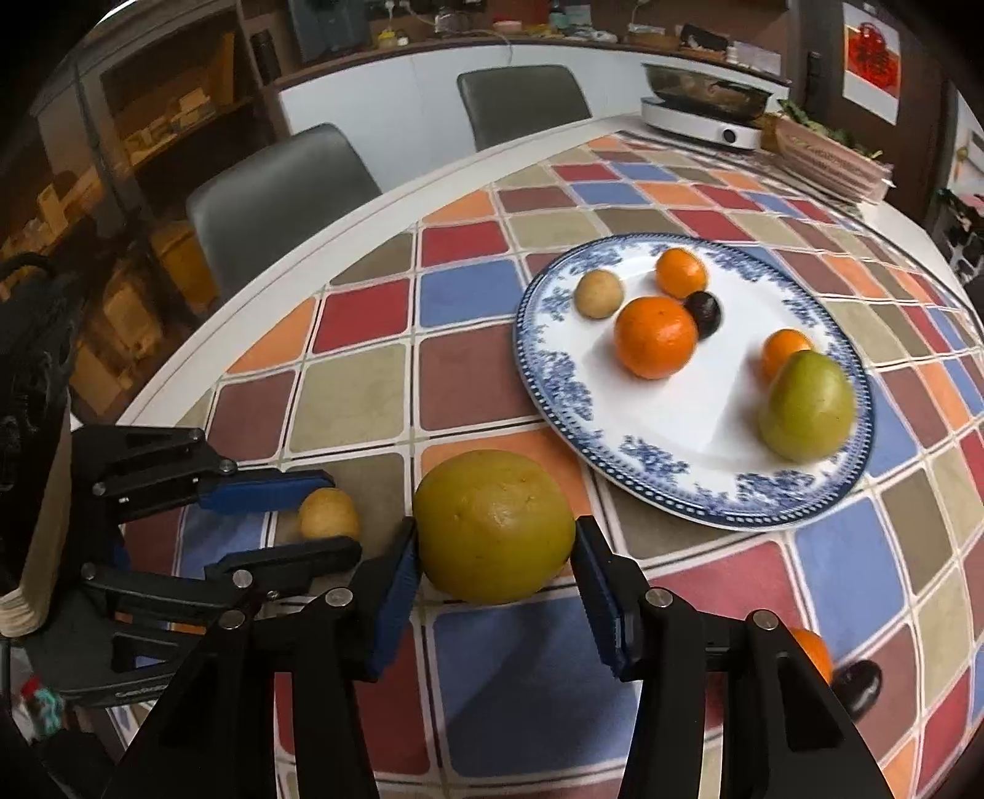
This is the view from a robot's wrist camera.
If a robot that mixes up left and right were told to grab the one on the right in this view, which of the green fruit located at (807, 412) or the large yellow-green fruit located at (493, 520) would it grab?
The large yellow-green fruit

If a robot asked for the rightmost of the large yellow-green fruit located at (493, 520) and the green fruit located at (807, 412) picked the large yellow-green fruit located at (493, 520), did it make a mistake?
Yes

